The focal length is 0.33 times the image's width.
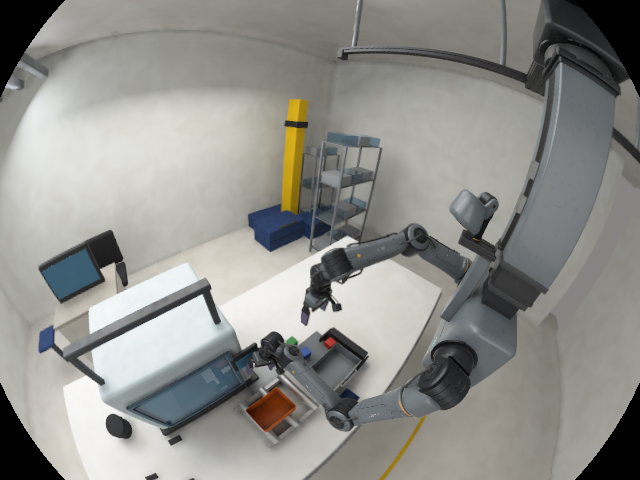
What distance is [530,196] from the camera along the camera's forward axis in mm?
277

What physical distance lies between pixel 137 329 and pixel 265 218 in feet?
9.275

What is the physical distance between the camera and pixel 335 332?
113.9 centimetres

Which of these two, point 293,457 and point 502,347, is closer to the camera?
point 502,347

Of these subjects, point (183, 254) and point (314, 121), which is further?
point (314, 121)

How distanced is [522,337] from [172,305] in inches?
160.73

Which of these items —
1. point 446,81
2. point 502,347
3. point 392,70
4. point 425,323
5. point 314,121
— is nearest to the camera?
point 502,347

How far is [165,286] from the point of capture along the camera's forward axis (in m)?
0.717

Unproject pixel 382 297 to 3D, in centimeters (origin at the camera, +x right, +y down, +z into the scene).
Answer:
(48.0, 44.1, 153.1)

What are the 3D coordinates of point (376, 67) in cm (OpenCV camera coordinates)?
(97.5, -297.7, 269.7)

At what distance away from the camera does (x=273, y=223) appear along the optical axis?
315.5cm

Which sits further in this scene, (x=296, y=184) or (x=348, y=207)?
(x=296, y=184)

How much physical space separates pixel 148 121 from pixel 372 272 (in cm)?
299.5

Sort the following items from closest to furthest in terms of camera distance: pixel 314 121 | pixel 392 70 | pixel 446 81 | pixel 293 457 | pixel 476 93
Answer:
pixel 293 457 → pixel 476 93 → pixel 446 81 → pixel 392 70 → pixel 314 121

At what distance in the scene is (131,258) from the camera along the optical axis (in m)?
2.134

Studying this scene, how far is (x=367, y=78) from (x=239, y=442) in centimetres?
458.8

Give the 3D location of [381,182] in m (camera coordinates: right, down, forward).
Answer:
(1.099, -1.027, 3.569)

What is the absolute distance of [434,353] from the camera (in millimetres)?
425

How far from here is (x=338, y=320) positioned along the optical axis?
4.324ft

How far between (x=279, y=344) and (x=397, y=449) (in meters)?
1.635

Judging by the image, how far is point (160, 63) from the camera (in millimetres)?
1311

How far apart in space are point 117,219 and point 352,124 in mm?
4071

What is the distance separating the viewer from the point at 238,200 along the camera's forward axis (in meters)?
3.248
